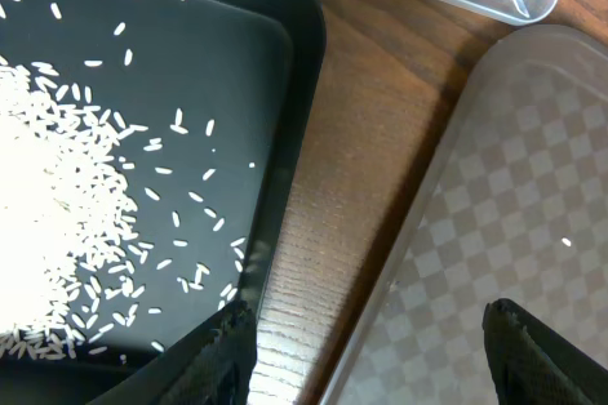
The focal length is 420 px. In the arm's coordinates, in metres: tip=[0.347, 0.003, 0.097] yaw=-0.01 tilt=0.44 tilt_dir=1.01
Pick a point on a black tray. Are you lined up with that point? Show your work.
Black tray: at (227, 45)
Going straight down, the gripper lands at: (312, 224)
Offset right in the picture ≈ -0.037 m
Offset up in the picture ≈ 0.080 m
Picture right, in the arm's axes = (cos(yaw), sin(yaw)) = (cos(-0.01), sin(-0.01)) = (1.000, -0.010)
Picture up, in the arm's axes = (-sin(yaw), cos(yaw)) = (0.010, 1.000)
Move = offset right · picture right + offset up · picture up = -0.037 · (1.000, -0.010) + 0.080 · (0.010, 1.000) = (-0.036, 0.080) m
New position = tip + move = (0.347, 0.003) + (-0.036, 0.080) = (0.311, 0.083) m
Length of the move = √((-0.036)² + 0.080²) = 0.088 m
Lined up (within 0.02 m)? 0.088 ≥ 0.02, so no
